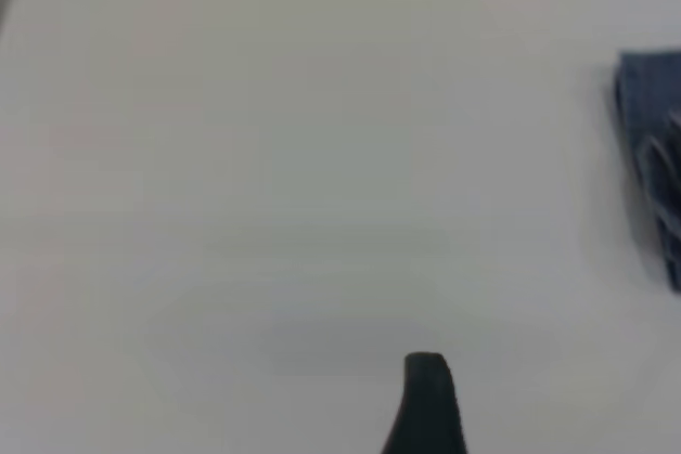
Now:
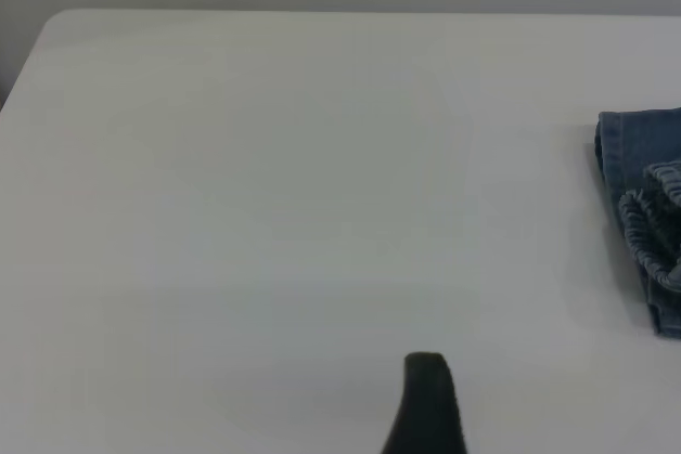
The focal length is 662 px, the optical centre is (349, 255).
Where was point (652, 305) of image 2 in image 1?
[669, 259]
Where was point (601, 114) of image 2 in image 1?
[621, 55]
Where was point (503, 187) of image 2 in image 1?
[517, 134]
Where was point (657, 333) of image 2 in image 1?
[673, 288]
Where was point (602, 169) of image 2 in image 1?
[621, 114]
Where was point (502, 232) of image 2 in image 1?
[515, 182]
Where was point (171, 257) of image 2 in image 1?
[172, 210]
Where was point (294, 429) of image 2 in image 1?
[301, 387]
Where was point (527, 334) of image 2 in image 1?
[539, 289]
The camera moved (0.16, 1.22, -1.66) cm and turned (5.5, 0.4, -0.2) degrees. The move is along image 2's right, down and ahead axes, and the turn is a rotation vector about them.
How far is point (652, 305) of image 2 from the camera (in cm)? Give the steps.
Match in image 1: (669, 259)
Lens distortion: small
Without the rotation = (669, 259) rotated by (-5.5, -0.4, 0.2) degrees = (665, 324)
Disparity in y = 324 - 305 = 19 px
Pixels from centre = 324 - 255 = 69 px
Depth = (focal length * move down - pixels from centre * move ahead) / disparity = (662 * 1.22 - 69 * (-1.66)) / 19 = (807.64 - (-114.54)) / 19 = 922.18 / 19 = 48.5 cm
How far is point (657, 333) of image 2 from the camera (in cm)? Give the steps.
Match in image 1: (673, 288)
Lens distortion: small
Without the rotation = (673, 288) rotated by (-5.5, -0.4, 0.2) degrees = (670, 353)
Disparity in y = 353 - 333 = 20 px
Pixels from centre = 353 - 255 = 98 px
Depth = (focal length * move down - pixels from centre * move ahead) / disparity = (662 * 1.22 - 98 * (-1.66)) / 20 = (807.64 - (-162.68)) / 20 = 970.32 / 20 = 48.5 cm
